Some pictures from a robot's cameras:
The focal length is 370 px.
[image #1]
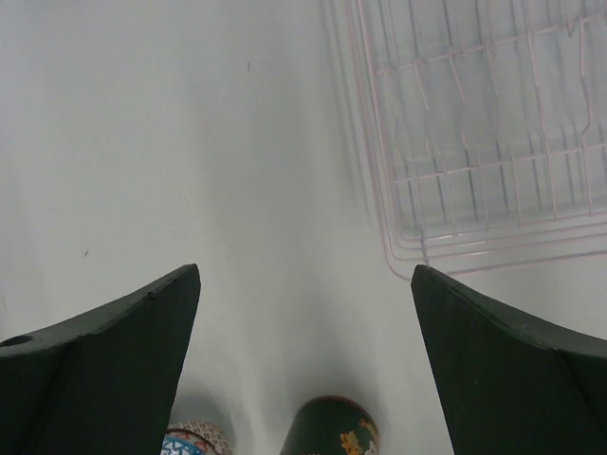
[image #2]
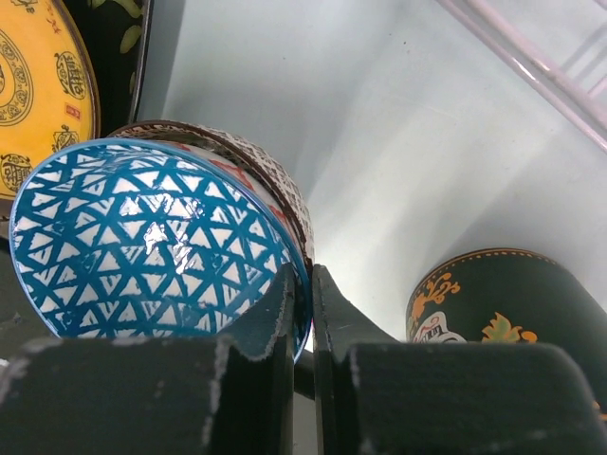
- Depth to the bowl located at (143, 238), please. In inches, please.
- 6.8 inches
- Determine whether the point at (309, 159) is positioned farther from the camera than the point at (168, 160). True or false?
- true
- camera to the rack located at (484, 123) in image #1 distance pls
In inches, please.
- 14.4 inches
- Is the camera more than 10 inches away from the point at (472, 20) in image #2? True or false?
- false
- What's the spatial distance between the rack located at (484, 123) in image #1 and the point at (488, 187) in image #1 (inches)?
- 2.5 inches
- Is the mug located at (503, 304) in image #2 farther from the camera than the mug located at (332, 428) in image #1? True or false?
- false
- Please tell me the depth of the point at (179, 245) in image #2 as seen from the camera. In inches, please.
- 6.9 inches
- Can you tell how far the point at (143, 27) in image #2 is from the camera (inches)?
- 6.5 inches
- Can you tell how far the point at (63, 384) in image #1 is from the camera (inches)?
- 2.7 inches
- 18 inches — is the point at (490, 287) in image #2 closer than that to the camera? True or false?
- true
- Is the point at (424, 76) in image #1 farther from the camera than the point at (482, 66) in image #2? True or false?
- true
